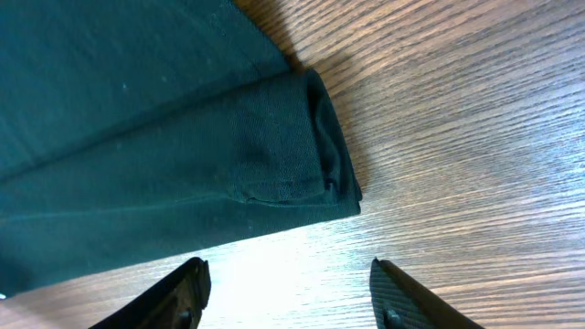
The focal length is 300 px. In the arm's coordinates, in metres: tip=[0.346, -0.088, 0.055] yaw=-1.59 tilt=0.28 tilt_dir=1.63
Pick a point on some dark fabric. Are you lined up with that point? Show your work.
Dark fabric: at (174, 151)
Going straight down, the gripper lands at: (319, 193)
Gap right in the image ≈ -0.087 m
Gap up in the image ≈ 0.005 m
Image right, in the arm's axes = (cos(yaw), sin(yaw)) = (cos(-1.59), sin(-1.59)) = (-0.019, -1.000)
Image up, in the arm's axes = (-sin(yaw), cos(yaw)) = (1.000, -0.019)
Move = gap right × image right + gap up × image up = -0.087 × (-0.019, -1.000) + 0.005 × (1.000, -0.019) = (0.007, 0.087) m
Target = tip + move = (0.346, -0.088) + (0.007, 0.087) = (0.353, -0.001) m
Length of the move = √(0.007² + 0.087²) = 0.087 m
Lined up (within 0.02 m)? 0.087 ≥ 0.02, so no
